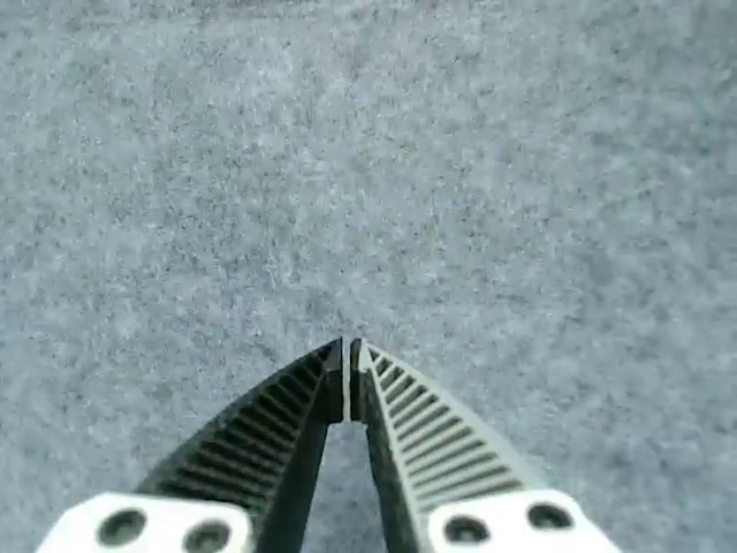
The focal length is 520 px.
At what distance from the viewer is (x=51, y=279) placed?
0.593 ft

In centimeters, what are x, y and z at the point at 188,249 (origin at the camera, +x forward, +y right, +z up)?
(16.8, -5.8, 0.9)

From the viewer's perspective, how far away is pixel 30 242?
0.609 feet

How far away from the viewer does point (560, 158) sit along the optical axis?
0.461 feet

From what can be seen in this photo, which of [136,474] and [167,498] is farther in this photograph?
[136,474]

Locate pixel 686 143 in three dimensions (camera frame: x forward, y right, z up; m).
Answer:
(0.133, 0.081, 0.034)

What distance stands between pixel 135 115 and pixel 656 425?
185 millimetres

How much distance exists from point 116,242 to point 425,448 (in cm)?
13.4

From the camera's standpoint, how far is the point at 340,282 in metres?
0.152

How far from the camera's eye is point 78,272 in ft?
0.584

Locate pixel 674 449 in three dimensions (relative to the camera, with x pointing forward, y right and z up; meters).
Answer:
(0.122, 0.072, -0.041)

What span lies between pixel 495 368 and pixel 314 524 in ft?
0.213

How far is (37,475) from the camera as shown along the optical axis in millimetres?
169

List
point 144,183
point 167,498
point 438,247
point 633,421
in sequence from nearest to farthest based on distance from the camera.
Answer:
1. point 167,498
2. point 633,421
3. point 438,247
4. point 144,183

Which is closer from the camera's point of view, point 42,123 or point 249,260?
point 249,260

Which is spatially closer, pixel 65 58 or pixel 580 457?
pixel 580 457

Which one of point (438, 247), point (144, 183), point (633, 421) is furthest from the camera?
point (144, 183)

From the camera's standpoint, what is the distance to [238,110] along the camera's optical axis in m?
0.171

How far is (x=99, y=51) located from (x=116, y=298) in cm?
9.3

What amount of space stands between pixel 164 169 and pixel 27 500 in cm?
11.7

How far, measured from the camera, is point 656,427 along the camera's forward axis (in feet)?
0.407

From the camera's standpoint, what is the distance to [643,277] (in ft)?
0.428
